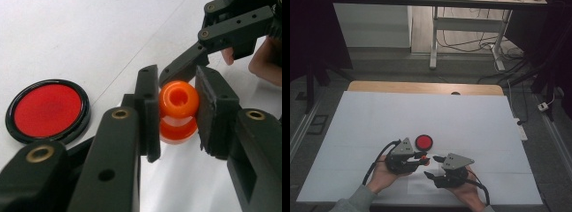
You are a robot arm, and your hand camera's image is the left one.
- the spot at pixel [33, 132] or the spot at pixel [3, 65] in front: The spot at pixel [33, 132]
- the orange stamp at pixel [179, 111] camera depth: 10 cm
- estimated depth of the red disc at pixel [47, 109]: 19 cm
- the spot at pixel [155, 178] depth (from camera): 17 cm
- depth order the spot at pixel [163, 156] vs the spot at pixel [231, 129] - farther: The spot at pixel [163, 156]
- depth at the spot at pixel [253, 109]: 8 cm
